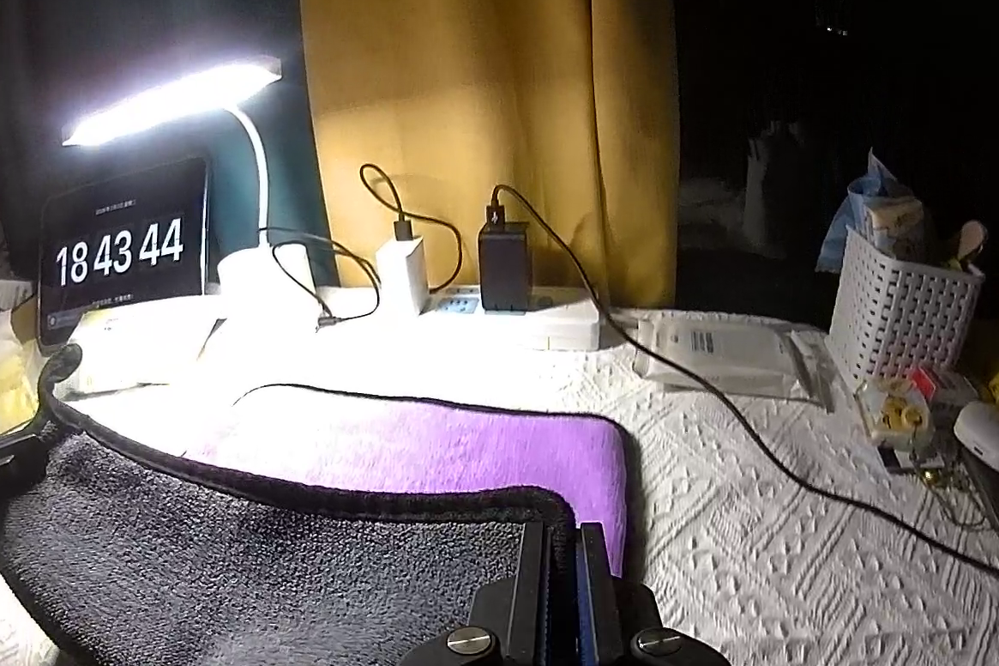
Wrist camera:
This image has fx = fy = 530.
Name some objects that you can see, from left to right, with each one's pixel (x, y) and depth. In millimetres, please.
- white desk lamp: [259, 281], 416 mm
- purple cloth: [309, 437], 320 mm
- white charger: [400, 263], 393 mm
- black charger: [505, 269], 407 mm
- white power strip: [560, 318], 423 mm
- white plastic basket: [891, 316], 333 mm

